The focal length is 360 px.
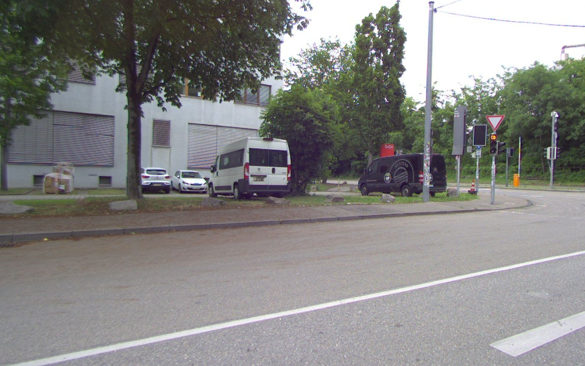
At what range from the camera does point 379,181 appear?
69.2 feet

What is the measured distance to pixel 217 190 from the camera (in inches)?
699

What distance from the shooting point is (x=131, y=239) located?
784 cm

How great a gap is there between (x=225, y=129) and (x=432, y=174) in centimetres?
1769

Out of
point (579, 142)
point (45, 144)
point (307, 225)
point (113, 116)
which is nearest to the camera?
point (307, 225)

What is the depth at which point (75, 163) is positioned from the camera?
25.4 meters

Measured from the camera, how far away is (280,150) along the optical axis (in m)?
14.9

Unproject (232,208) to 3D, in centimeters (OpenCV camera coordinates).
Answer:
(-192, 79, 1189)

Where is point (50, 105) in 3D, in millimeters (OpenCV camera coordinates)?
(-13940, -4308, 21862)

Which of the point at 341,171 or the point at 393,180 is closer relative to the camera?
the point at 393,180

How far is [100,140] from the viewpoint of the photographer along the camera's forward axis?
26.1 meters

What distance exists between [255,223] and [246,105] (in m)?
22.4

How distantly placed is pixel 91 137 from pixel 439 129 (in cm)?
4659

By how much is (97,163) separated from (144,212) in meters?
17.6

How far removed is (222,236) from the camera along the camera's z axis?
836 centimetres

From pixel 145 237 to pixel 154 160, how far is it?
21074mm

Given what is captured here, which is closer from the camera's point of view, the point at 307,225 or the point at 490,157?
the point at 307,225

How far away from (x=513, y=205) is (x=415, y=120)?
44.8 m

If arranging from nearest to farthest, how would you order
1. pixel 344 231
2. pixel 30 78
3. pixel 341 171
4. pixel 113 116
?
pixel 344 231 < pixel 30 78 < pixel 113 116 < pixel 341 171

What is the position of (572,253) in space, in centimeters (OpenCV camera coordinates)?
(528, 128, 656)

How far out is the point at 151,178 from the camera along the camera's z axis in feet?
75.3

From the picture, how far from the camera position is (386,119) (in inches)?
1079

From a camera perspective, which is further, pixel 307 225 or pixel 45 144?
pixel 45 144
